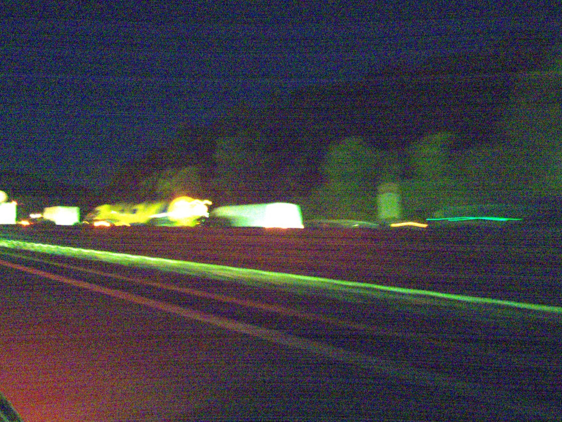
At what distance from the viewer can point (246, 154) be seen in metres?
68.5

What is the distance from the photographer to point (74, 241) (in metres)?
11.2

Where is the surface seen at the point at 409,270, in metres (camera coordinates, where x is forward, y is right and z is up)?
(4.71, 1.67, -0.76)

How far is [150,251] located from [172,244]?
1.07m

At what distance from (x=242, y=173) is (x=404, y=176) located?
42879mm

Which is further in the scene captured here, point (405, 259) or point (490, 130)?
point (490, 130)

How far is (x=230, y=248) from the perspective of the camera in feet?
21.9

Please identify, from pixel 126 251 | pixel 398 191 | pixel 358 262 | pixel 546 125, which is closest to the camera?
pixel 358 262

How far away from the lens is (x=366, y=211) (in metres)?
32.2

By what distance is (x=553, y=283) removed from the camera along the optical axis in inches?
152

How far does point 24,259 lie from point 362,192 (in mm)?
26786

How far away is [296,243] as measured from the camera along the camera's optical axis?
18.9 feet

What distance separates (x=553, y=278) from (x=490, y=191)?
25934mm

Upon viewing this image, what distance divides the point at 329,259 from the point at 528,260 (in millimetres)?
2413

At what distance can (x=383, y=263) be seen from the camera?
4892mm

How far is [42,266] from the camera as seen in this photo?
36.8 ft

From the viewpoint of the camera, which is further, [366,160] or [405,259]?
[366,160]

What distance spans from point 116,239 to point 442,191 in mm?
25932

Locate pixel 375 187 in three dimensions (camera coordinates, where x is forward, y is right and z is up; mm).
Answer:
(32036, 8474, 2027)

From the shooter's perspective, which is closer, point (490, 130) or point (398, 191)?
point (398, 191)

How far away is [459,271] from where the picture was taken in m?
4.38

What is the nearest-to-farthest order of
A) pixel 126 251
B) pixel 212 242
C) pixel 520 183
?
pixel 212 242 < pixel 126 251 < pixel 520 183

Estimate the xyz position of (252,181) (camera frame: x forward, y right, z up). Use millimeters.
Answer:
(74076, -6111, 6094)
